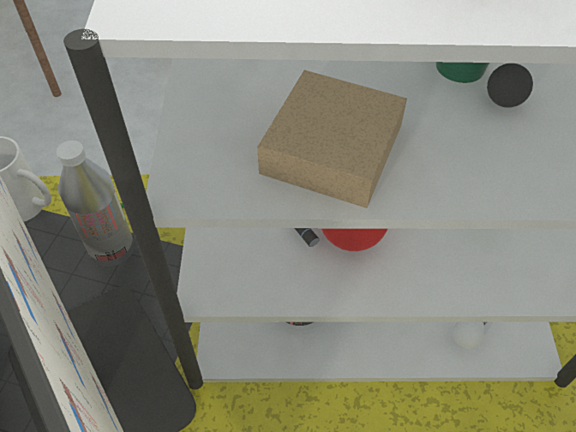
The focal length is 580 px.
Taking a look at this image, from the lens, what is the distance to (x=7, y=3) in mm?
2267

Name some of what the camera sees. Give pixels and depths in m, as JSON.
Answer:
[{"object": "box", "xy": [332, 137], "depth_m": 0.466}, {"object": "ball", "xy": [510, 85], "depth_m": 0.508}, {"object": "bottle", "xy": [93, 207], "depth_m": 0.732}]

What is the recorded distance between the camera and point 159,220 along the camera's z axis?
0.46m

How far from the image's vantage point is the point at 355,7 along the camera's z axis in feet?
1.14

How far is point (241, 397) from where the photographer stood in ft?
2.38

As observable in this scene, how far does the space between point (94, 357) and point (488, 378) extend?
0.50 metres

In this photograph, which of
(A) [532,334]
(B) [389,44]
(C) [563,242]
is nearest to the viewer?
(B) [389,44]

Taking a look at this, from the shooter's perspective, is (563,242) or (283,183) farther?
(563,242)

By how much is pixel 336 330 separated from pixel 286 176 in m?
0.35

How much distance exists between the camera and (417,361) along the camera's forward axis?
0.74 metres

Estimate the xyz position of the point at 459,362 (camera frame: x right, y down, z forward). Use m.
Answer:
(0.219, 0.186, 0.738)

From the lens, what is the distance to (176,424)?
695 millimetres

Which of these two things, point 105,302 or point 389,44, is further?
point 105,302

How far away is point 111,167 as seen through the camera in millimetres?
400

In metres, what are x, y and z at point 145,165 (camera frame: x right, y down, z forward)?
(-0.429, -0.154, 1.776)

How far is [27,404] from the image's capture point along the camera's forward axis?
0.71m

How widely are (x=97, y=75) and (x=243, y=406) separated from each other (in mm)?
496

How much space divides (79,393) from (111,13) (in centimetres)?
24.2
